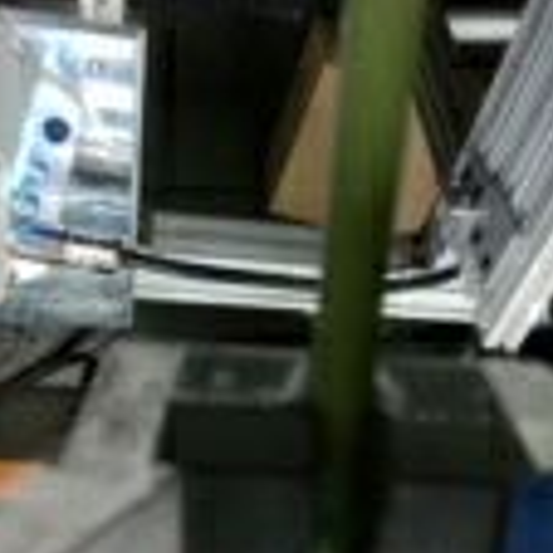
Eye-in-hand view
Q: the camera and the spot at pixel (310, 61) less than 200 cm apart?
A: Yes
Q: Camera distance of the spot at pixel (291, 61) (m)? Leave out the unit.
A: 1.41
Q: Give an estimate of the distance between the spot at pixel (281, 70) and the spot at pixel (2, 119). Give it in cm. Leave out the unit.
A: 110
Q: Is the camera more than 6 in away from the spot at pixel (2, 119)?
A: Yes
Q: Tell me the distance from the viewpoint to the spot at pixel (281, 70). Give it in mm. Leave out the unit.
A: 1423
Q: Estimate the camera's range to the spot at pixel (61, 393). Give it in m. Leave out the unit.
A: 1.82
